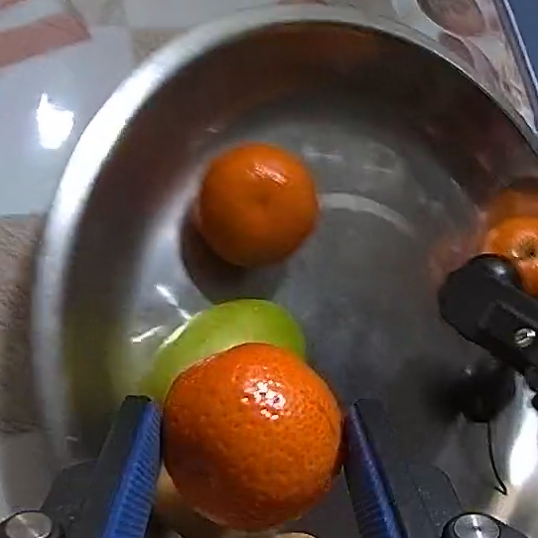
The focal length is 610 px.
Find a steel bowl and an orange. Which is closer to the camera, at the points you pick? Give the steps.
Steel bowl: at (404, 142), depth ≈ 23.9 cm
Orange: at (249, 420), depth ≈ 10.6 cm
Comparison: 10.6 < 23.9
Closer to the camera: orange
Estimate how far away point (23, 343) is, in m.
0.161
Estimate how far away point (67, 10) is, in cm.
18.8
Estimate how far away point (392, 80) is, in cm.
22.4
